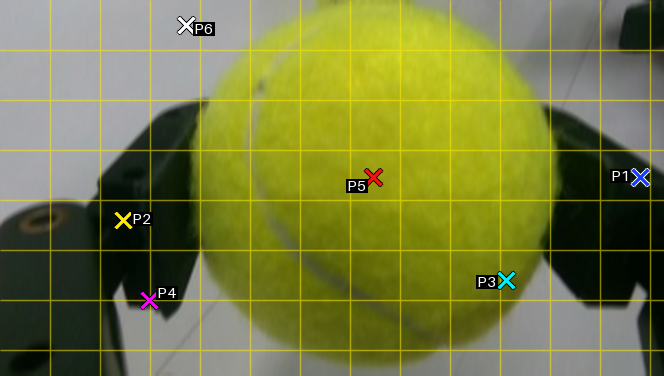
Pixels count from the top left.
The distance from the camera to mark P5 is 0.050 meters.
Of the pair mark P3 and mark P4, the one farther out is mark P4.
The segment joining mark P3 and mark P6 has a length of 0.259 meters.
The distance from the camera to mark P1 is 0.074 meters.
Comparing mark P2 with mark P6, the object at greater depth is mark P6.
